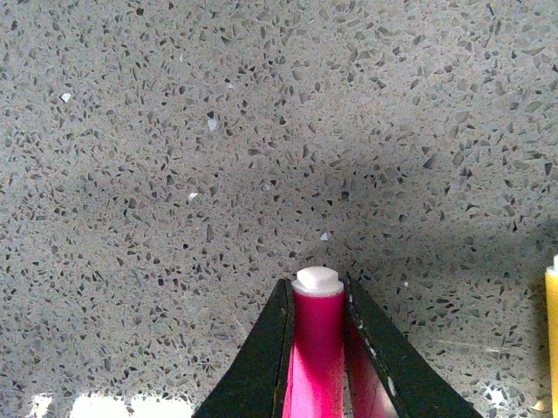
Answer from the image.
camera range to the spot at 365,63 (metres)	0.103
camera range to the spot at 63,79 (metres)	0.124
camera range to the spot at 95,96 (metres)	0.122
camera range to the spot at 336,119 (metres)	0.105
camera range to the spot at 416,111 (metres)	0.100
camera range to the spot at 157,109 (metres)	0.117
